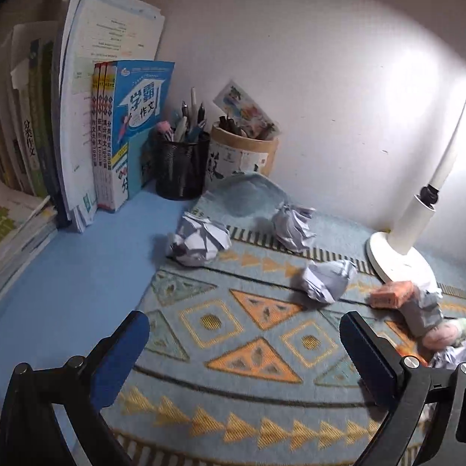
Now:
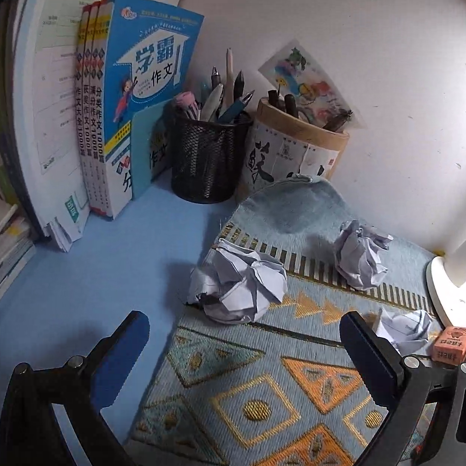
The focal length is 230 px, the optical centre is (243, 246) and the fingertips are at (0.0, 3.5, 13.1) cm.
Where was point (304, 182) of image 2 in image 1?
[242, 176]
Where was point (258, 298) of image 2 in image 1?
[207, 242]
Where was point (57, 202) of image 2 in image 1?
[79, 195]
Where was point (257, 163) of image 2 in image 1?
[212, 168]
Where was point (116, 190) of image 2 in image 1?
[118, 190]
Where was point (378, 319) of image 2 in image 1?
[306, 267]
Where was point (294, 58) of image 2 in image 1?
[233, 92]
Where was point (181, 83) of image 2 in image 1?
[160, 115]
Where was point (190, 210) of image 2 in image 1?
[170, 204]
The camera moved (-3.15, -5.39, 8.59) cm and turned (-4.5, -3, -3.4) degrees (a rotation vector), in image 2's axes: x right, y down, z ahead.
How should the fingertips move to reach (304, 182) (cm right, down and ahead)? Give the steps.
In image 1: (242, 176)
Lens distortion: too large to triangulate
Depth by eye ≈ 18.3 cm
Right of the camera ≈ 5.2 cm
Down from the camera ≈ -5.3 cm
Offset = (right, down, depth) - fingertips = (5.2, -5.3, 18.3) - (0.0, 3.5, 13.1) = (5.2, -8.8, 5.2) cm
Between the fingers? no
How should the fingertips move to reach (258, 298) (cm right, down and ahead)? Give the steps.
In image 1: (207, 242)
Lens distortion: small
With the camera's turn undone = (207, 242) rotated by (4.5, 3, 3.4) degrees = (220, 222)
Shift in y = 222 - 298 = -76 px
Pixels from centre = 222 - 246 = -24 px
Depth = (focal length * move down - pixels from centre * move ahead) / shift = (230 * (-5.39) - (-24) * 8.59) / (-76) = (-1239.7 - (-206.16)) / (-76) = -1033.54 / (-76) = 13.6 cm
Right of the camera = (x - centre x) * depth / focal length = (258 - 243) * 13.6 / 230 = 0.9 cm
Down from the camera = (y - centre y) * depth / focal length = (298 - 246) * 13.6 / 230 = 3.1 cm
Offset = (right, down, depth) - fingertips = (0.9, 3.1, 13.6) - (0.0, 3.5, 13.1) = (0.9, -0.4, 0.5) cm
Between the fingers? maybe
